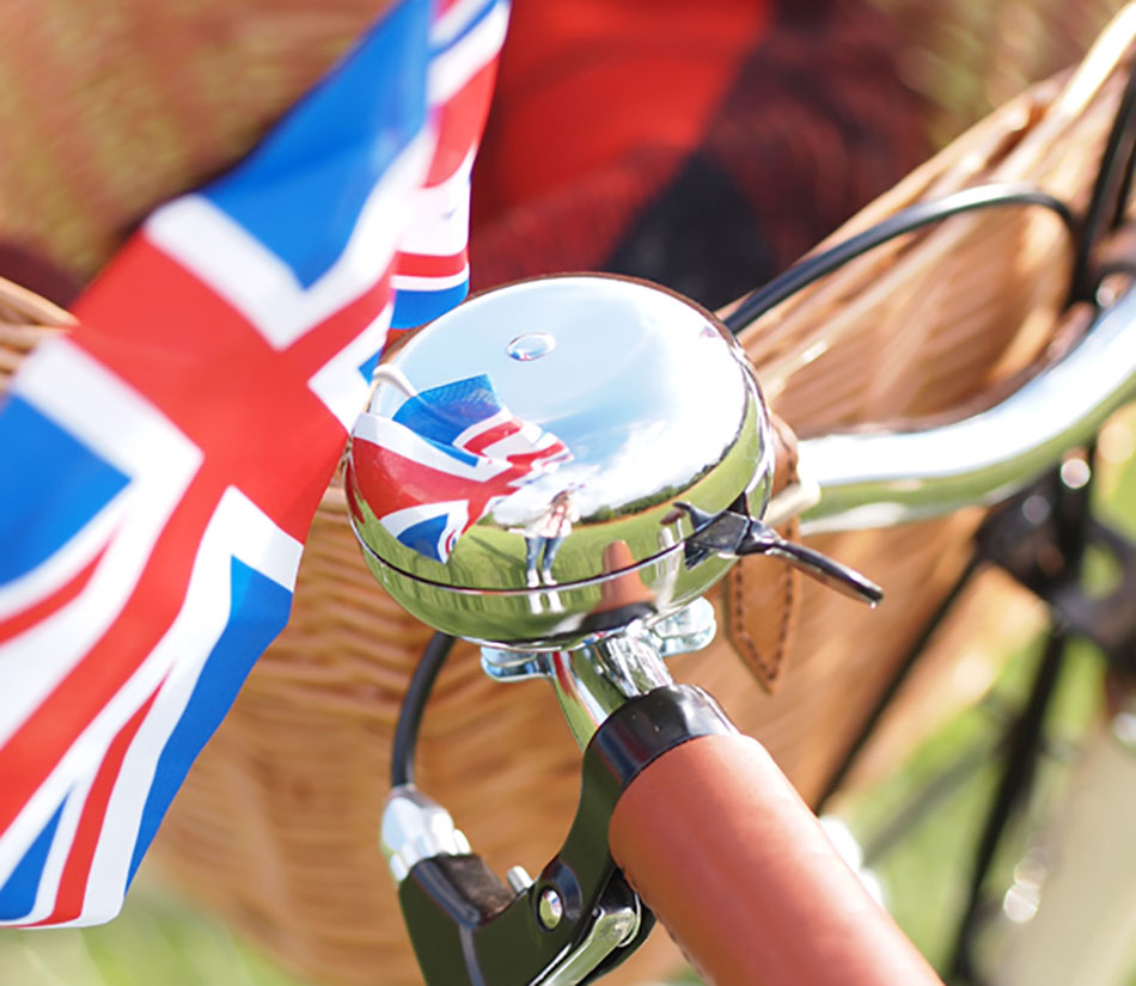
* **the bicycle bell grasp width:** 6.0 centimeters
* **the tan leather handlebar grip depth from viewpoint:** 25.5 centimeters
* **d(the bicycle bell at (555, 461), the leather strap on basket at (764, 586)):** 9.5 centimeters
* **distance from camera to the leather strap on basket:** 35.8 centimeters
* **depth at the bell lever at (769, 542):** 29.2 centimeters
